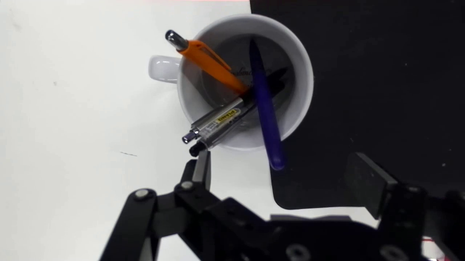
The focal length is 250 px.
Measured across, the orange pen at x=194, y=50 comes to 14mm.
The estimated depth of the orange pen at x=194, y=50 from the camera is 149mm.
